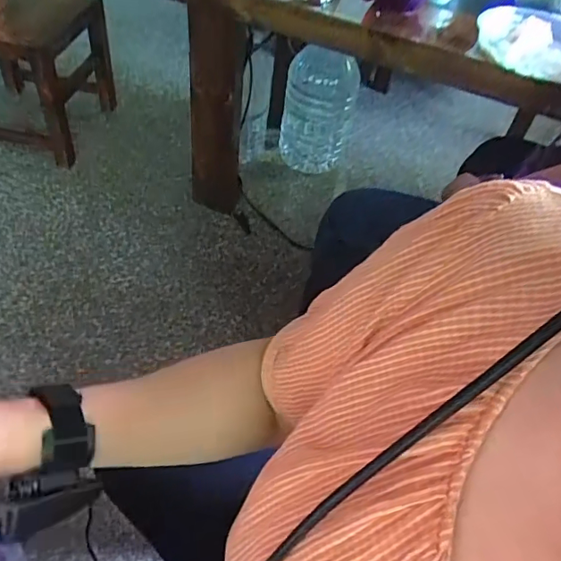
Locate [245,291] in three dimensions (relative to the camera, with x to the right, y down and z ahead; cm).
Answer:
(-9.7, 3.1, 141.9)

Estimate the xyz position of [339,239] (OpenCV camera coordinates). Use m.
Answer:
(0.109, -0.075, 0.946)

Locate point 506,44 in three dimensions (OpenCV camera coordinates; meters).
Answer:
(0.421, -0.441, 0.961)

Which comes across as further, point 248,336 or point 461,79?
point 248,336

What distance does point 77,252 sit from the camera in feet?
4.770

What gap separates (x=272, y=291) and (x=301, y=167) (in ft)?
1.866

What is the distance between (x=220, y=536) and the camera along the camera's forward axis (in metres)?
0.619

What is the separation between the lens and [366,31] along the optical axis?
3.358ft

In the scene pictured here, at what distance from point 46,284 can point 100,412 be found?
112.4 centimetres

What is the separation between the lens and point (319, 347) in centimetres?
34.4

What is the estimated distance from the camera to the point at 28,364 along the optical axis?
121.9 centimetres

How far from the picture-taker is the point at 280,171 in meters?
1.835

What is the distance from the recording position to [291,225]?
163.4cm

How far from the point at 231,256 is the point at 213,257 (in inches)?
2.09

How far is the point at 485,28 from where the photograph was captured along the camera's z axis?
3.201 feet

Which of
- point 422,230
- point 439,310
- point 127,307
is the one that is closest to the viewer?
point 439,310

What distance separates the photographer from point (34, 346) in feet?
4.128

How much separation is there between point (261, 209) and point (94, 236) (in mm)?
544

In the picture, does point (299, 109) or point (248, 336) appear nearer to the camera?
point (248, 336)

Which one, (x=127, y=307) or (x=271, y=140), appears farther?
(x=271, y=140)

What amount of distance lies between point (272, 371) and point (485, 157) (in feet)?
3.524

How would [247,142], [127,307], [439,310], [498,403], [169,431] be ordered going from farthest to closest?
[247,142] > [127,307] > [169,431] > [439,310] > [498,403]

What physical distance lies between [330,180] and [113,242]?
80.6 cm
